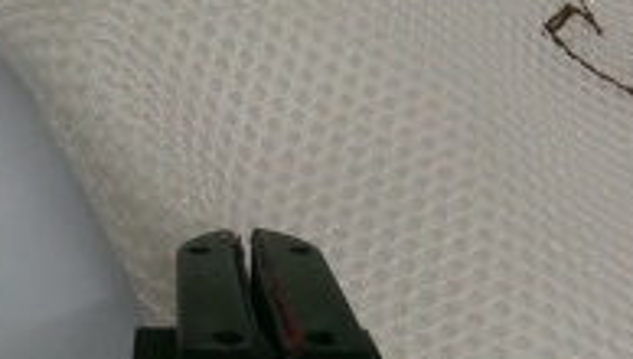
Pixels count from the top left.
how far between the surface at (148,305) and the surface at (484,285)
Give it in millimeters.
68mm
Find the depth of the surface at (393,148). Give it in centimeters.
15.8cm
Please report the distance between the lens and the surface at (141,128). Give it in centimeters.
13.1cm
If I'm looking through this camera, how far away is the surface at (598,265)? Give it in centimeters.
16.6cm
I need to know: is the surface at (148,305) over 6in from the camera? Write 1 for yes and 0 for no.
0
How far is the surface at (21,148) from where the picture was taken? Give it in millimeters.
139mm
